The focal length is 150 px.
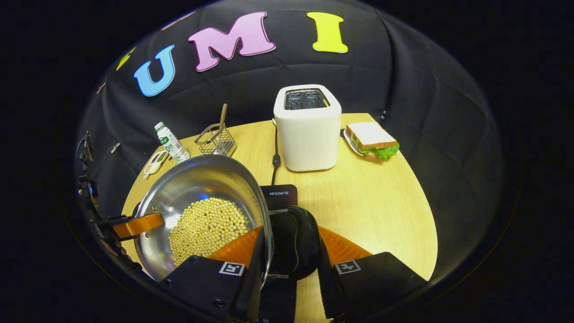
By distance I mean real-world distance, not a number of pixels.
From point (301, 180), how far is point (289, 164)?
0.161ft

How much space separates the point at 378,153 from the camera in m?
0.29

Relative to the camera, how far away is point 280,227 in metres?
0.17

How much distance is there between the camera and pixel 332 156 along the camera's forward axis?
300mm

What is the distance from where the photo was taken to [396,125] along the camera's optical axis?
2.071 feet

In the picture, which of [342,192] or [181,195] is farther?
[342,192]

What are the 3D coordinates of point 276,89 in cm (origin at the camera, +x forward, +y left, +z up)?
(56.9, 5.6, 38.8)

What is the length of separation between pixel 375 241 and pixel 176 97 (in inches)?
38.99

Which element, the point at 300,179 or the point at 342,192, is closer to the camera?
the point at 342,192

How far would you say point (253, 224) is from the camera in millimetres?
180

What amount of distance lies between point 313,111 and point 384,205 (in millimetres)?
251

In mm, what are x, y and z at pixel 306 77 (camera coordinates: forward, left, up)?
(530, -80, 445)

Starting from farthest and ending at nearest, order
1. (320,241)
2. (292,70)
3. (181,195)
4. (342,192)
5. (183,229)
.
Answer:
(292,70) > (342,192) > (181,195) > (183,229) > (320,241)

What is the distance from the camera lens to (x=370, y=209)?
0.24 m

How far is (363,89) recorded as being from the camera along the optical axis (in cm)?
57.0

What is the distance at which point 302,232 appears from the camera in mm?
111

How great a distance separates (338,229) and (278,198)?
130mm

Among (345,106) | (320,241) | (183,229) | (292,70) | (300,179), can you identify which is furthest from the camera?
(345,106)

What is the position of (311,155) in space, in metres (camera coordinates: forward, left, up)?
(0.295, -0.049, 0.021)

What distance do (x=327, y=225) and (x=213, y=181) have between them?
0.22 meters

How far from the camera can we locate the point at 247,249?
0.291 ft

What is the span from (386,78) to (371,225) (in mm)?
815
